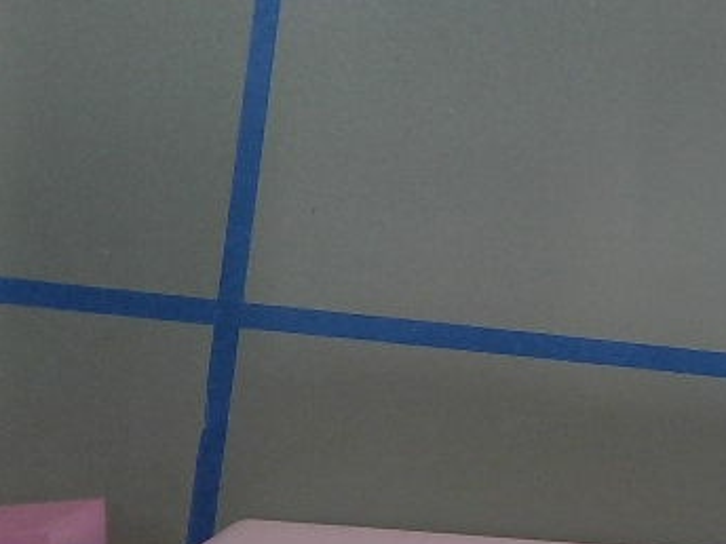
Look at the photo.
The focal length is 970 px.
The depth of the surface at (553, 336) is 39 cm.
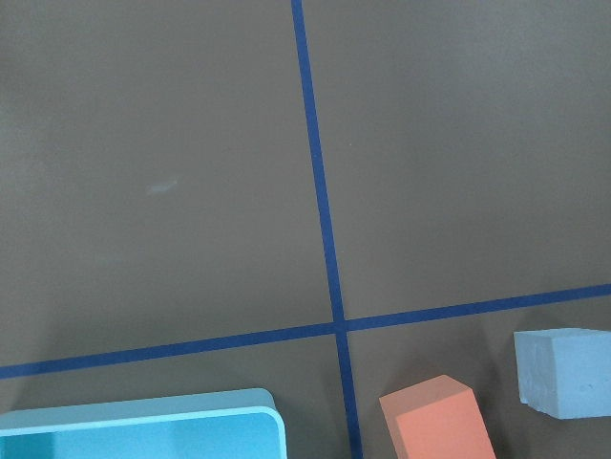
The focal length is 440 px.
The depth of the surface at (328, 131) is 41 cm.
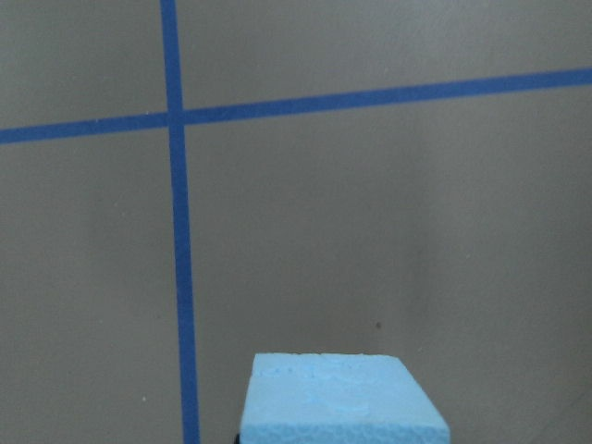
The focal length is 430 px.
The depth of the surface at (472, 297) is 25 cm.
